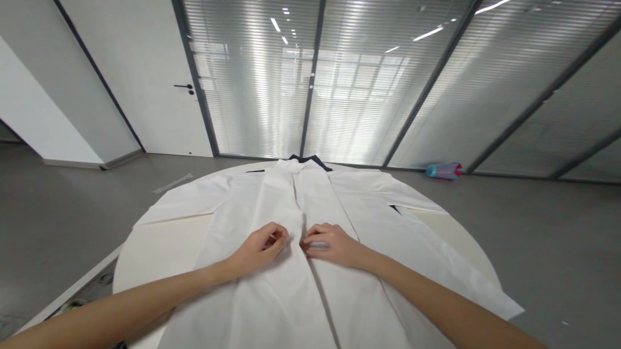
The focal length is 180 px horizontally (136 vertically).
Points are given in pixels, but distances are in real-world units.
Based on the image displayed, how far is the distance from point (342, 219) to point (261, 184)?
274 millimetres

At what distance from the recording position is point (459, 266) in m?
0.37

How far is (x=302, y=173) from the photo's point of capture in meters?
0.64

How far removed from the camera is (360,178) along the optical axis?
2.168ft

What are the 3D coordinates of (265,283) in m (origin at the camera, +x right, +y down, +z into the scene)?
(-0.073, 0.237, 0.277)

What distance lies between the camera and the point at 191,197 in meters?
0.49

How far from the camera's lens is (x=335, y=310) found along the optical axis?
10.14 inches

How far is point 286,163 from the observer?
26.50 inches

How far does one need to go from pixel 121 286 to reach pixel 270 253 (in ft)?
0.86

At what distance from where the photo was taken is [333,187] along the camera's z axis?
1.958 ft

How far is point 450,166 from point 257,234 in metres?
2.77

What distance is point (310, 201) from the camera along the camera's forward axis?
0.51 m

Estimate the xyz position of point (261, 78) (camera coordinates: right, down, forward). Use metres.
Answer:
(-0.903, -2.261, 3.476)

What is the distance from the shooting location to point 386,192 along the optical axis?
0.60 m

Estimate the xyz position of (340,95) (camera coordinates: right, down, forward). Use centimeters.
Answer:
(95.3, -346.8, 668.5)

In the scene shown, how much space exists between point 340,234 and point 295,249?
0.09 m
